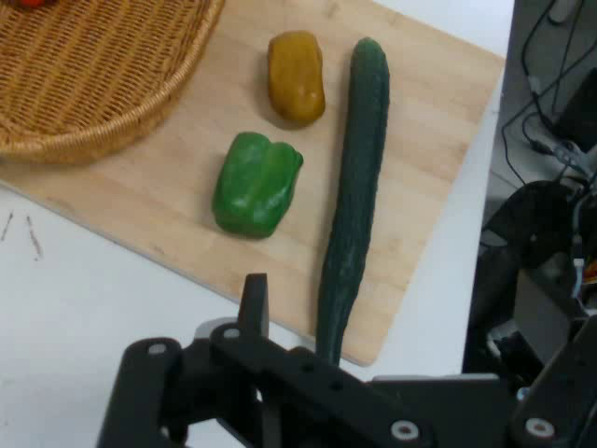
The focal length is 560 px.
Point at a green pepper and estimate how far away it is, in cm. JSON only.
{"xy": [256, 182], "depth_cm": 45.2}
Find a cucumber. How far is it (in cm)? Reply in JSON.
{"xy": [354, 196], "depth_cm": 48.3}
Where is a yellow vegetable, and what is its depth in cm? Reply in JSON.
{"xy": [296, 77], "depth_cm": 50.7}
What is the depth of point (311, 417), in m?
0.11
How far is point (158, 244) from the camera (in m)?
0.49
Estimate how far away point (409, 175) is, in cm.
53.4
